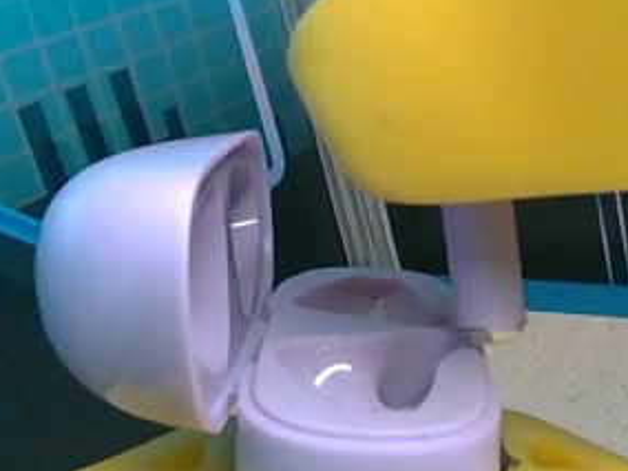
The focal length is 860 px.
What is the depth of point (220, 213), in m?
0.074
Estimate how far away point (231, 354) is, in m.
0.070
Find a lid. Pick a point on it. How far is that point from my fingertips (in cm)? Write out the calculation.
Where the fingertips would meet: at (363, 469), depth ≈ 9.3 cm
Lid: at (158, 237), depth ≈ 6.4 cm
Ahead = object depth - fingertip depth = 6.4 - 9.3 = -2.9 cm
Right of the fingertips ≈ -1.6 cm
Down from the fingertips ≈ -2.8 cm
Distance = sqrt(ahead^2 + right^2 + down^2) = sqrt((-2.9)^2 + (-1.6)^2 + (-2.8)^2) = 4.3 cm
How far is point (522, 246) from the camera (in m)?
0.829
